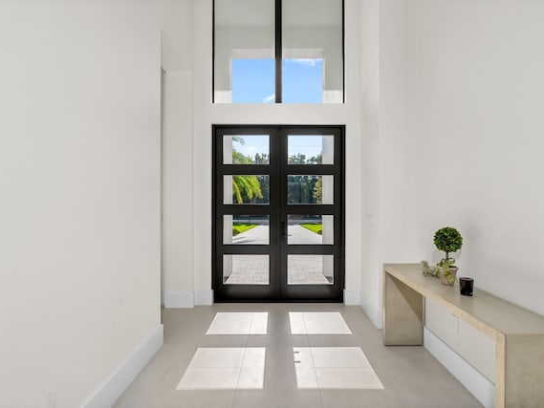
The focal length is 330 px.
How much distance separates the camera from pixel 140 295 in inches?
102

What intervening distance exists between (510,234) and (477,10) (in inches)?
61.2

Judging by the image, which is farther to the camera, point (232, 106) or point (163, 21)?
point (232, 106)

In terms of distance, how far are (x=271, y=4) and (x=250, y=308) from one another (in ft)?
13.2

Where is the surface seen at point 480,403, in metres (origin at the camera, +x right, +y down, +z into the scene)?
(1.35, 1.30, 2.10)

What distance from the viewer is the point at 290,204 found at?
4355 millimetres

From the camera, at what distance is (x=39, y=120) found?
153 cm

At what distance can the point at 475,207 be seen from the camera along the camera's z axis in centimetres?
228

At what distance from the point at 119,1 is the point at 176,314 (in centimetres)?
314

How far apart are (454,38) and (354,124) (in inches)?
68.4

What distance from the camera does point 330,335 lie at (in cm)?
323

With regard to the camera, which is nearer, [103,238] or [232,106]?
[103,238]

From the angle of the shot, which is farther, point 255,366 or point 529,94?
point 255,366

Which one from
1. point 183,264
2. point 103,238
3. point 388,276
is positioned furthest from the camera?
point 183,264

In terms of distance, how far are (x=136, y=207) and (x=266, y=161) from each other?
2175 millimetres

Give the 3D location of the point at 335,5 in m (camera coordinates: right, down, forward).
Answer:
(0.84, -2.66, 4.36)

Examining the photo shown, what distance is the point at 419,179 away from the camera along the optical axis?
3.19m

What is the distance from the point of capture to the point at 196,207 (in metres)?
4.25

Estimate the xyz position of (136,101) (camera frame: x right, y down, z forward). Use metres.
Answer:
(-1.04, -0.79, 2.54)

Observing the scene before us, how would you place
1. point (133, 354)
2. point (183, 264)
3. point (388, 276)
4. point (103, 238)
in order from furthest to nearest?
point (183, 264)
point (388, 276)
point (133, 354)
point (103, 238)

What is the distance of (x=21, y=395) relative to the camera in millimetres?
1430

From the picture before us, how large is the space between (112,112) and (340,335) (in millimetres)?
2781

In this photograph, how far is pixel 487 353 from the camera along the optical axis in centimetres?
211
